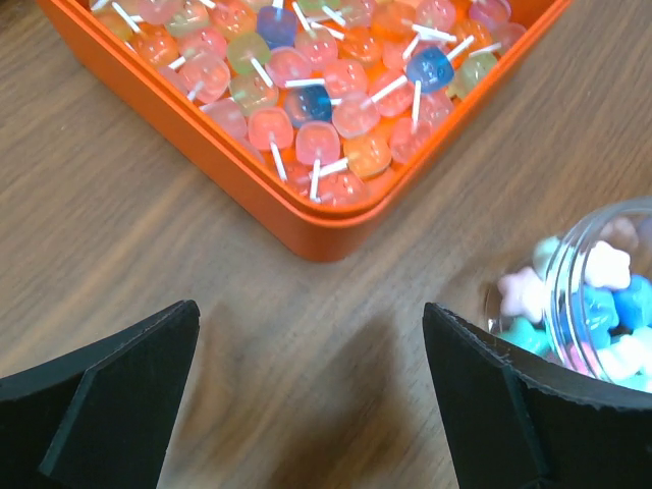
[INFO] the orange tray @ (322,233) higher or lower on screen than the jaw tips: higher
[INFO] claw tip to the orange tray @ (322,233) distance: 31 mm
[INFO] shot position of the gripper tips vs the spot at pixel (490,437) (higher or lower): higher
